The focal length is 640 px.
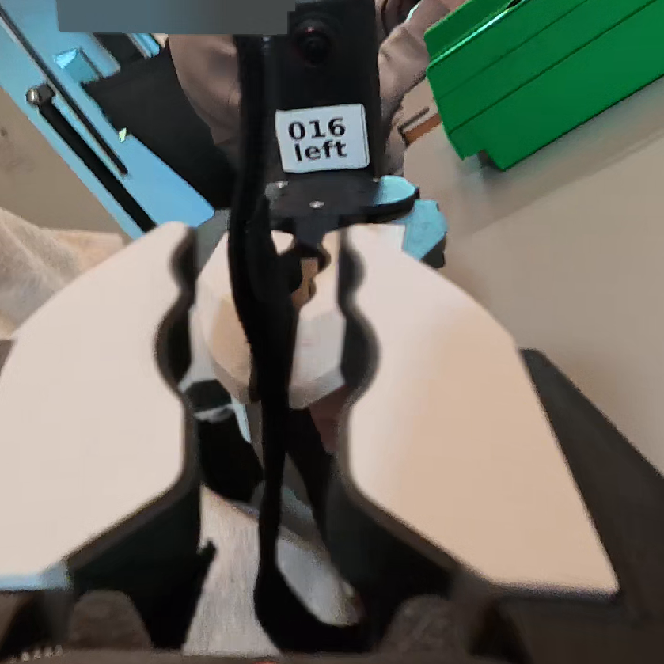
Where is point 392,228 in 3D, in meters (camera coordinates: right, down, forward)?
(0.020, -0.038, 0.222)

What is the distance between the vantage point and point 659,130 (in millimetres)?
395

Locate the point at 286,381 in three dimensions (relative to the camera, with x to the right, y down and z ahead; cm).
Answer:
(-1.2, 1.0, 15.3)

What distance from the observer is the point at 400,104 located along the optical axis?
0.99 m

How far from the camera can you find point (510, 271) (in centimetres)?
37.5

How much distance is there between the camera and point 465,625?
0.07 metres

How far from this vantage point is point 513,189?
46.2 cm

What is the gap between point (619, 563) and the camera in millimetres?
72

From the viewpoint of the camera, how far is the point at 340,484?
0.253 feet

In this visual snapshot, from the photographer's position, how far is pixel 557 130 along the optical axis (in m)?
0.47

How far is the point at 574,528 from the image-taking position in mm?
75

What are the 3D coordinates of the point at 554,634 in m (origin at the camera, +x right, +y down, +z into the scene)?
(0.020, 0.028, 0.066)
